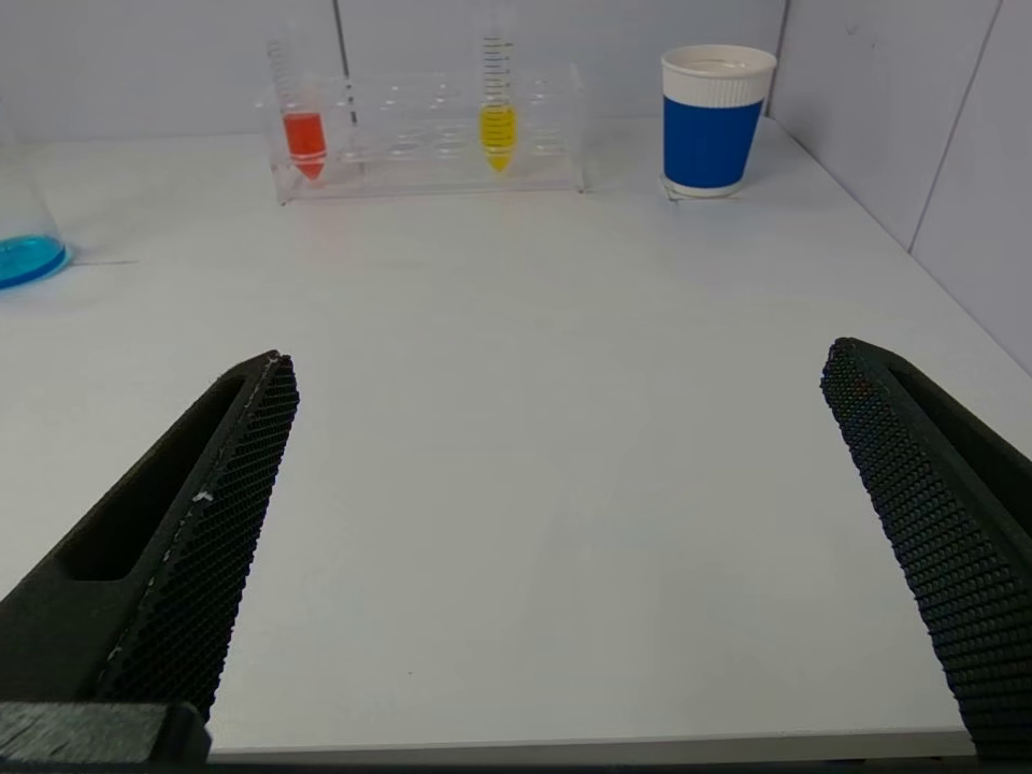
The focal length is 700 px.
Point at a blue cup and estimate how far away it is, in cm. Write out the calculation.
Location: (718, 76)
Edges: (719, 45), (719, 196)
Span in the image = 196 − 45 = 151 px
Actual span ≈ 10.7 cm
Depth = focal length × actual span / span in the image = 700 × 10.7 / 151 = 49.6 cm
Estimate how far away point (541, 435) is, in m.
0.318
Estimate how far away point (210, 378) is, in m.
0.361
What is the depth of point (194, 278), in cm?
44.7
